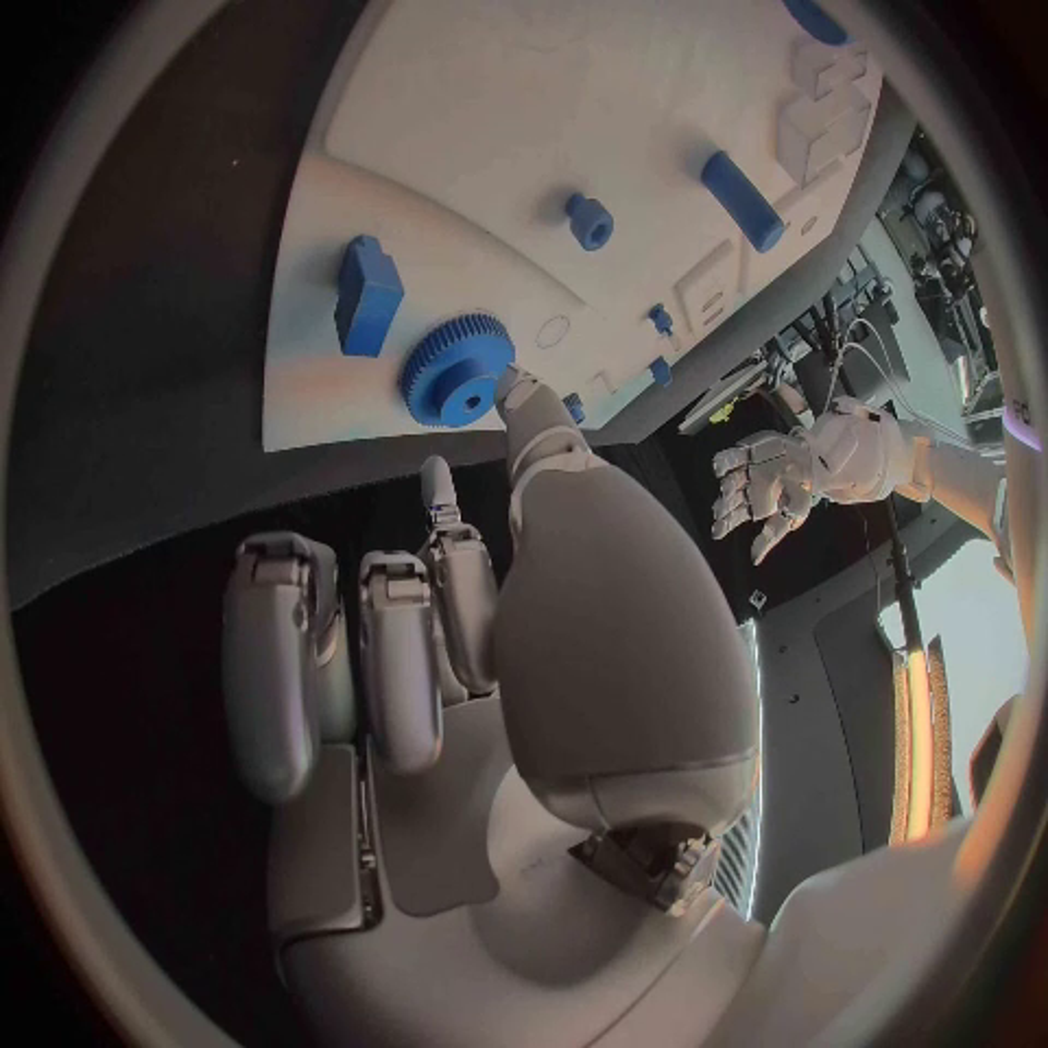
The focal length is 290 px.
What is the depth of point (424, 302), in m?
0.10
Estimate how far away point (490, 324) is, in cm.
12.8
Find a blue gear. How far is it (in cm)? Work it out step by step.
Position in the image: (453, 376)
Opposite edges: (429, 424), (483, 315)
Apparent size = √((483 - 429)² + (424 - 315)²) = 122 px
Actual size ≈ 5.5 cm
Distance = focal length · actual size / apparent size = 290 · 5.5 / 122 = 13.1 cm
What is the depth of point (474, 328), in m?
0.12
